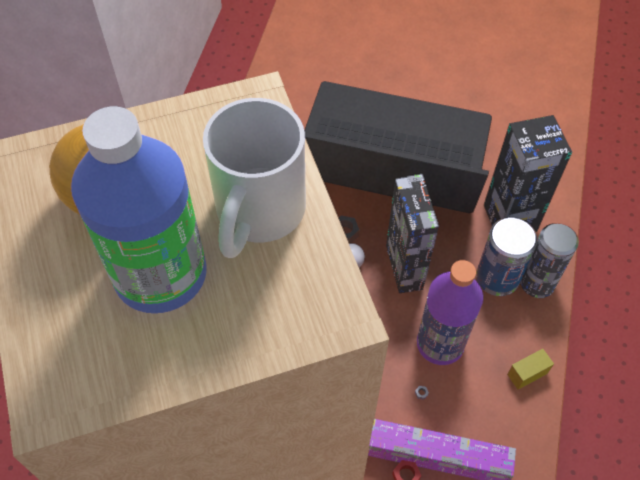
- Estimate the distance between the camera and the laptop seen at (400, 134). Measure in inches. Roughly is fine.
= 53
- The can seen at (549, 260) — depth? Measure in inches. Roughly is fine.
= 44
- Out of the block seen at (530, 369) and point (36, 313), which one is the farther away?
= block seen at (530, 369)
